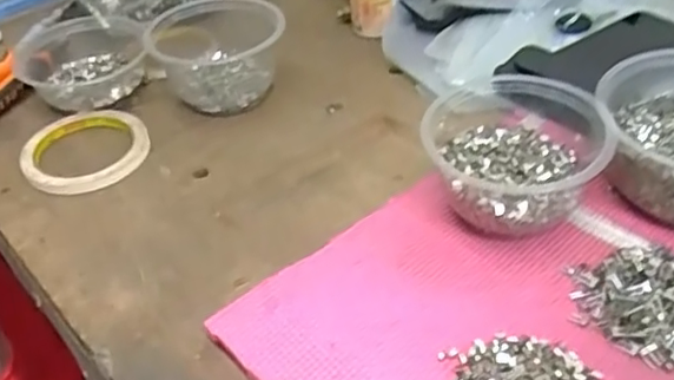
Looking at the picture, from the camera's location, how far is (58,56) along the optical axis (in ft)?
2.199

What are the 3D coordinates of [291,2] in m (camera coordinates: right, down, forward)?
(-0.047, -0.194, 0.734)

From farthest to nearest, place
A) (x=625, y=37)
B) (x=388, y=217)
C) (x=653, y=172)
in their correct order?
(x=625, y=37), (x=388, y=217), (x=653, y=172)

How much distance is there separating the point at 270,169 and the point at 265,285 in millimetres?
120

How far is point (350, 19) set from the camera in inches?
27.41

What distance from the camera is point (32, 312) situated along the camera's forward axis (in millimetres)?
1040

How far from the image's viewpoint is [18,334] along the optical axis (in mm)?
1058

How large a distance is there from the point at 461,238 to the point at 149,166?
0.248m

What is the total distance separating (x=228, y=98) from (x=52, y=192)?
6.36 inches

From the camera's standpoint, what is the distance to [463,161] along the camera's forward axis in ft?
1.506

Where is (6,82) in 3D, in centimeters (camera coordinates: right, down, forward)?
(-28.2, -9.2, 60.3)

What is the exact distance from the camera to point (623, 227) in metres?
0.454

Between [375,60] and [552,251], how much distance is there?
0.900ft

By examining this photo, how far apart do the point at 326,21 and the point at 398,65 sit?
0.370 ft

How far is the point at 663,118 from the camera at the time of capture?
480mm

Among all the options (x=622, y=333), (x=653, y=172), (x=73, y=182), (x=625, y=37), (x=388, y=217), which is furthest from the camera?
(x=625, y=37)

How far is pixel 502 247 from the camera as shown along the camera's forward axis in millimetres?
448

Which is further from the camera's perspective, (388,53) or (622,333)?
(388,53)

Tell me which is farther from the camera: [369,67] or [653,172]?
[369,67]

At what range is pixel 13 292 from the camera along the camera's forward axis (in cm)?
100.7

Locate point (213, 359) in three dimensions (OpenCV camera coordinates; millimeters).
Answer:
(-72, 98, 411)

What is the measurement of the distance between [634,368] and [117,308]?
0.304m

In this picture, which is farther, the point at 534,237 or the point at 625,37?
the point at 625,37
